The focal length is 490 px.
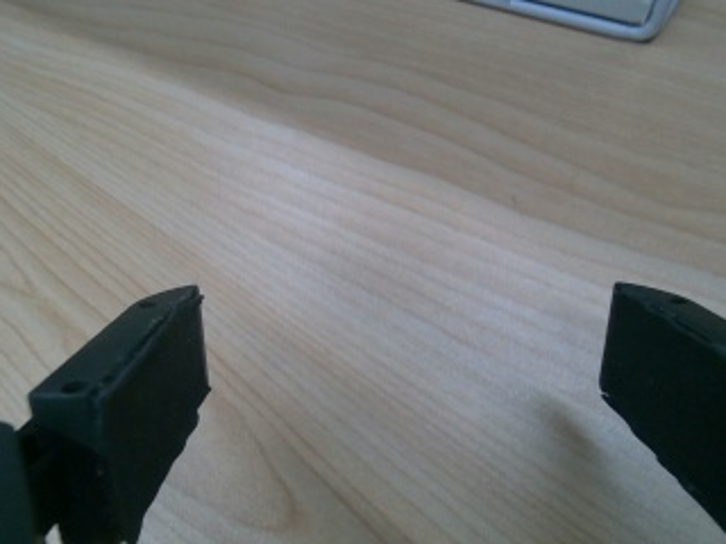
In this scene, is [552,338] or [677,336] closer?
[677,336]

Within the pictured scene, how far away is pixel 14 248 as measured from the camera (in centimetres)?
15.4

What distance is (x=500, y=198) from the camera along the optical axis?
0.483 ft

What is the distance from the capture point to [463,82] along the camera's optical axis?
176 mm

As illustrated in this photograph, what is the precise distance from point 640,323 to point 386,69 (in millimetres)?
136

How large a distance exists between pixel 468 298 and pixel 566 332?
25mm

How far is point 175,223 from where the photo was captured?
6.03 inches

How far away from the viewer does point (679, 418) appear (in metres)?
0.075

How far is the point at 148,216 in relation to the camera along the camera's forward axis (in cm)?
15.6

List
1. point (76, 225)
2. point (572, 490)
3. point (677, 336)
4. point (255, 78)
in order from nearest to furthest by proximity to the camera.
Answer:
point (677, 336)
point (572, 490)
point (76, 225)
point (255, 78)

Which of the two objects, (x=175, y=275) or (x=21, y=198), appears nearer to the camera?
(x=175, y=275)

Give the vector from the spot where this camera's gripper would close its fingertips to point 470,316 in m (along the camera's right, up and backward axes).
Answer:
(0.020, -0.005, -0.015)

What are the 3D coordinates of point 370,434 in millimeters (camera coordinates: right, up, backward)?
(2, -37, -114)

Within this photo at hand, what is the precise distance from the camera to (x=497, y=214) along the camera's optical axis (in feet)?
0.473

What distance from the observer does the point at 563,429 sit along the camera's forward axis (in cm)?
11.0

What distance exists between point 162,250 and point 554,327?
0.372 ft

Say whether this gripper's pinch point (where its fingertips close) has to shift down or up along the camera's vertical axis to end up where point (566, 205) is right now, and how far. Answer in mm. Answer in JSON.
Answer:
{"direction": "up", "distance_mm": 26}

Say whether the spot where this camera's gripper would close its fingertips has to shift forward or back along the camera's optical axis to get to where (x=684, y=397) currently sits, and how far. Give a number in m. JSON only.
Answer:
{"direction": "back", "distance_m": 0.038}

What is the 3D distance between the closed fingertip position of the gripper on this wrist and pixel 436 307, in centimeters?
2.1

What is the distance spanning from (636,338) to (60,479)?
88 mm

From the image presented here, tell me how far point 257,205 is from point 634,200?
11.2 centimetres

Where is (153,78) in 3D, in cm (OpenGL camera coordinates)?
(-8.3, 7.6, -19.3)

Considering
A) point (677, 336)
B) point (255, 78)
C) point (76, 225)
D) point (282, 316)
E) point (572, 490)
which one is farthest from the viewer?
point (255, 78)

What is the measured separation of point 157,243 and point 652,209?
146 mm

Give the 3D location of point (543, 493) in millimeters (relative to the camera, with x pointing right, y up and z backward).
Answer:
(38, -47, -104)

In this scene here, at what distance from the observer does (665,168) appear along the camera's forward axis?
14.7 centimetres

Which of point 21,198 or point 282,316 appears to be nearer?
point 282,316
